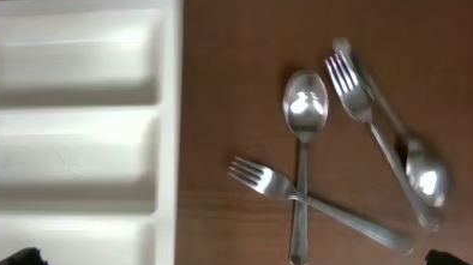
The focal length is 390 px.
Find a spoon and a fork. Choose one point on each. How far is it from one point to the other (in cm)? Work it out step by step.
Spoon: pixel (304, 102), depth ≈ 39.9 cm
Fork: pixel (267, 181), depth ≈ 40.1 cm
Difference in the image plane ≈ 9.0 cm
Depth difference = 40.1 - 39.9 = 0.2 cm
Straight-line distance = √(difference in the image plane² + depth difference²) = √(9.0² + 0.2²) = 9.0 cm
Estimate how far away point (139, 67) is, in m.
0.433
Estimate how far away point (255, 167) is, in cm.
40.5
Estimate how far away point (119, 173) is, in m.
0.419
